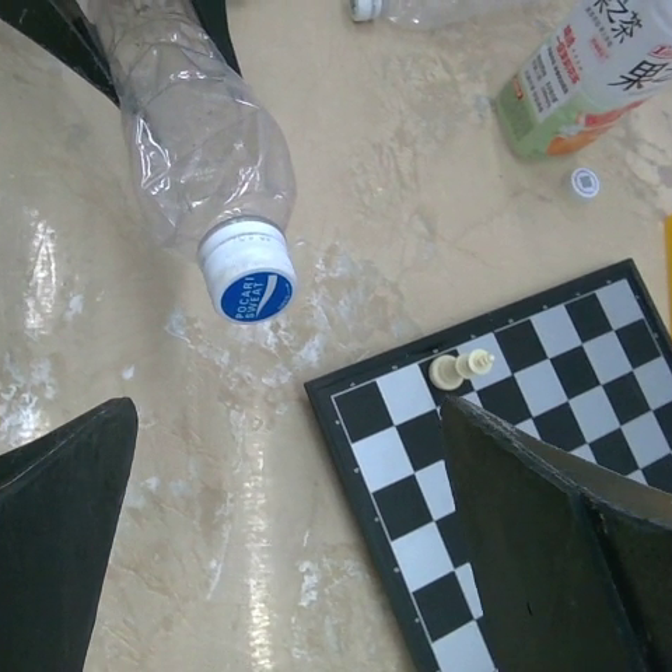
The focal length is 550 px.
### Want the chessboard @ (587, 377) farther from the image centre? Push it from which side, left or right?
left

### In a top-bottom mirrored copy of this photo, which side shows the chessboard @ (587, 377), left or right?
right

